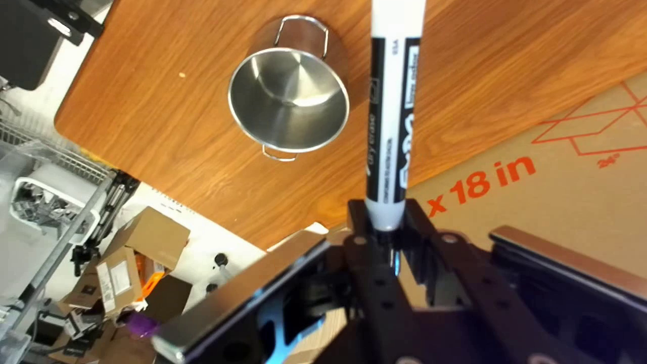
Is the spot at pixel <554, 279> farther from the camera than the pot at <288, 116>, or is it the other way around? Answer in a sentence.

Between the pot at <288, 116> and the spot at pixel <554, 279>, the one that lies farther from the camera is the pot at <288, 116>.

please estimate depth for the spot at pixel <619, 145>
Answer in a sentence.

Relative to the camera, the spot at pixel <619, 145> sits at a depth of 289 mm.

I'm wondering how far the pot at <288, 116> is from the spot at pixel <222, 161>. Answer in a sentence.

distance from the spot at pixel <222, 161> to the pot at <288, 116> is roughly 128 mm

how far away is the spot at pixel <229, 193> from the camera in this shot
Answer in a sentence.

The estimated depth of the spot at pixel <229, 193> from the camera is 484 mm.

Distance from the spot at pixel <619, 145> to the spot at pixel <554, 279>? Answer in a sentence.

Going straight from the spot at pixel <554, 279> to the spot at pixel <619, 145> covers 250 mm.

